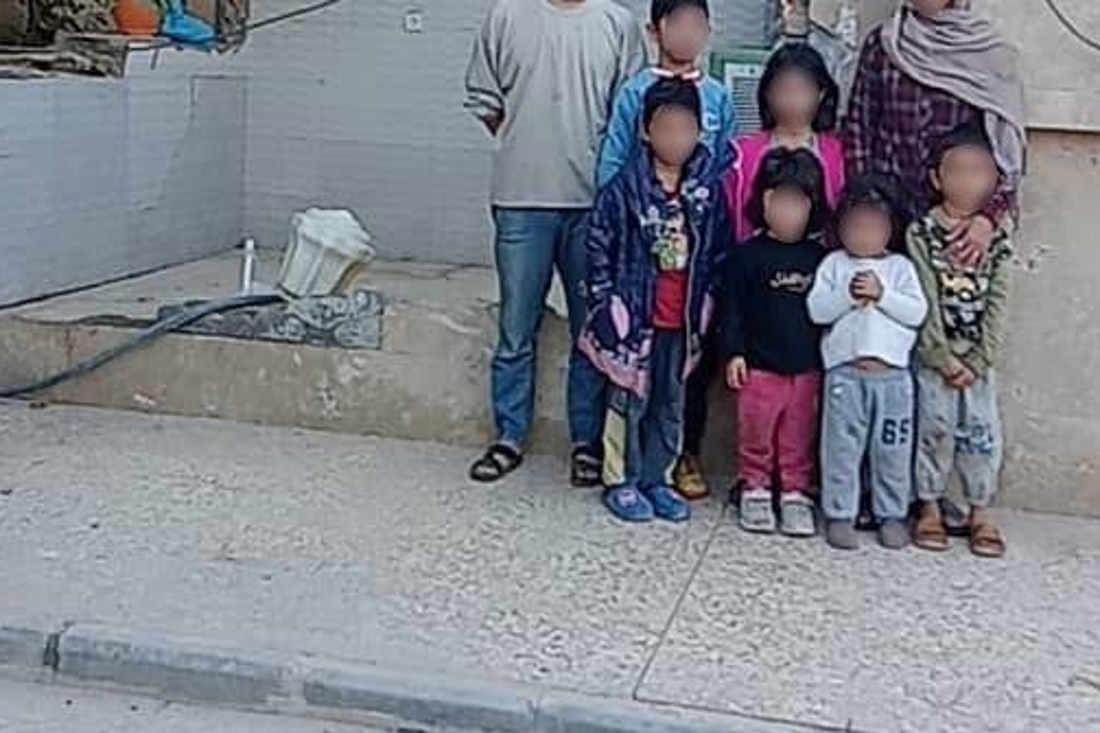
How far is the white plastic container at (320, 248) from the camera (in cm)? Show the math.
Opposite edges: (283, 255), (374, 255)
Real size ≈ 30.4 cm
Size in pixels = 374 − 283 = 91 px
Focal length ≈ 1590 px
Distance = focal length × real size / size in pixels = 1590 × 30.4 / 91 = 531.2 cm
